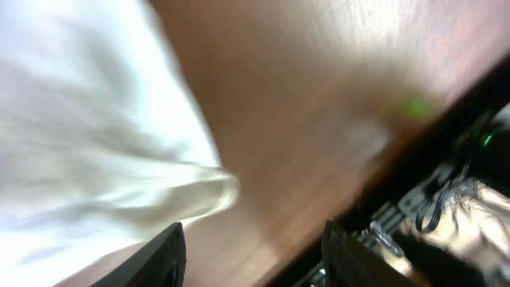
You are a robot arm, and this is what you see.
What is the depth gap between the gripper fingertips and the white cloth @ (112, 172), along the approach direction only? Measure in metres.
Around 0.074 metres forward.

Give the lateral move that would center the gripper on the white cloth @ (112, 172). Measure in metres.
For the white cloth @ (112, 172): 0.094 metres left.

